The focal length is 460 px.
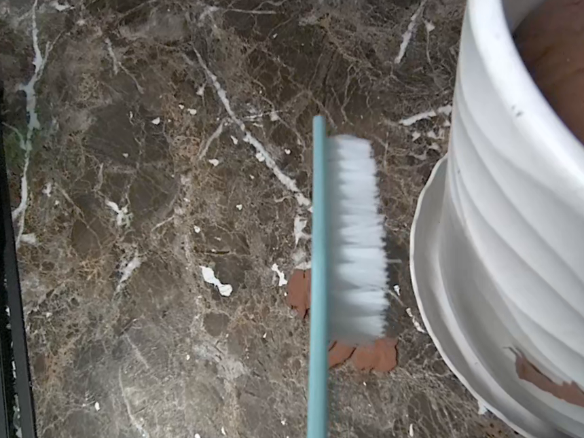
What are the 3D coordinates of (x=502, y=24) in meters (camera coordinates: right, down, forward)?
(0.055, -0.046, 0.125)

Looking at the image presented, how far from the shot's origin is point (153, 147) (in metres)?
0.378

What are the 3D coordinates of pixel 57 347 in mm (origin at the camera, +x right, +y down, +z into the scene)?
(-160, 84, 309)

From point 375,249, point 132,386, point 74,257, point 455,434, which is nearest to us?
point 375,249

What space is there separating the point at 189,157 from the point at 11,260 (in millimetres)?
153

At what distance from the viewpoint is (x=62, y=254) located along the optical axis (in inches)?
13.66

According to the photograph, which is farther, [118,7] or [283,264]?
[118,7]

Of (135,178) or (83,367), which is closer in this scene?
(83,367)

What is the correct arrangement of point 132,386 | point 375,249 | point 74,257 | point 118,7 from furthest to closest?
point 118,7
point 74,257
point 132,386
point 375,249

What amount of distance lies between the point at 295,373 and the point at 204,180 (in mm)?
155

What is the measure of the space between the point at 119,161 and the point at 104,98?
0.069 m

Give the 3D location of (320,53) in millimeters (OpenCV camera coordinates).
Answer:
(23, -119, 389)

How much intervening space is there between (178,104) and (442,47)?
212 mm

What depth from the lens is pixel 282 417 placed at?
25.5 centimetres

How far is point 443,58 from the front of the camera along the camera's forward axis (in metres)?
0.361

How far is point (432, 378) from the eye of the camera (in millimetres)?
249

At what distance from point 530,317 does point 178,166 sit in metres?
0.283

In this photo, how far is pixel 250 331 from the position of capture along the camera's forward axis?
28.6 cm

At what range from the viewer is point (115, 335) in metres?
0.304

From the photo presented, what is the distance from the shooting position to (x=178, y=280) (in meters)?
0.315

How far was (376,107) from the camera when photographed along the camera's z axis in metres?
0.351

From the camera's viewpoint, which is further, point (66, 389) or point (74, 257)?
point (74, 257)

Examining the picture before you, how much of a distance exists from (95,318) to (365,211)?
25.3 cm
